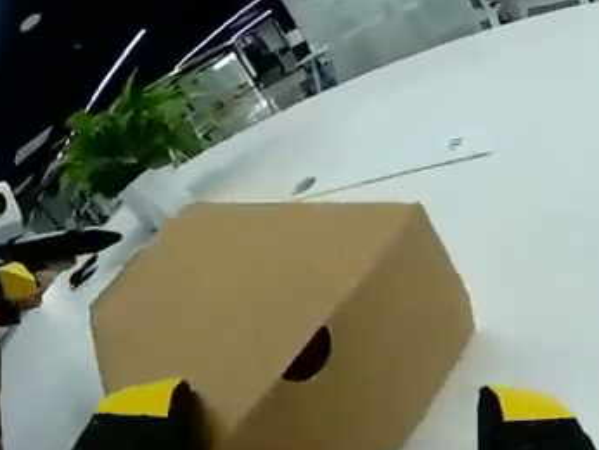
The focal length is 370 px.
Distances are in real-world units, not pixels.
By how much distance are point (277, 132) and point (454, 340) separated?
0.788 m

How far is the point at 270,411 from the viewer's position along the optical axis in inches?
4.12

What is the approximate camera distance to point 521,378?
5.61 inches

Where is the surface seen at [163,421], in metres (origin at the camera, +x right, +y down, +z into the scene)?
(-0.038, 0.054, 0.085)

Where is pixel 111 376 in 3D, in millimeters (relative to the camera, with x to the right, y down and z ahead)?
(-107, 85, 173)

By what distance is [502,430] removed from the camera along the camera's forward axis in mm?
72

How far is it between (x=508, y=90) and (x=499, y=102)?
35mm

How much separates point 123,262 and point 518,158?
80.8 cm

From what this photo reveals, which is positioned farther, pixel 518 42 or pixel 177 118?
pixel 177 118

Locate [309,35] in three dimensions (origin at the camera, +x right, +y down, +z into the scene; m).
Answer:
(0.114, -2.842, 4.951)

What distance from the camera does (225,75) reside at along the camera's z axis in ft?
19.160

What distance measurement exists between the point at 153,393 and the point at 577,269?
0.712ft

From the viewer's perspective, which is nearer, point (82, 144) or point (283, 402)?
point (283, 402)

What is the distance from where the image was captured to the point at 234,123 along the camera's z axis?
19.652 ft

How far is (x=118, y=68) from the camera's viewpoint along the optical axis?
15.339 feet

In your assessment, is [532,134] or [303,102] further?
[303,102]

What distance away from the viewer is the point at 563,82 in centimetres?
32.0

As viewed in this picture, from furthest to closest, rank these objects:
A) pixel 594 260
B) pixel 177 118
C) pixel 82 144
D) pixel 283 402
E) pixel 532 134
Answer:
pixel 177 118, pixel 82 144, pixel 532 134, pixel 594 260, pixel 283 402

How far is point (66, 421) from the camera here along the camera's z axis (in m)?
0.356

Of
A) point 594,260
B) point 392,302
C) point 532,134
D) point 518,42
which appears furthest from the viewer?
point 518,42

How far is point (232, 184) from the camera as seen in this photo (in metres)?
0.727

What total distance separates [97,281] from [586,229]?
3.086 ft

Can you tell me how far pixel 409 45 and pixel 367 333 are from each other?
37.67 inches
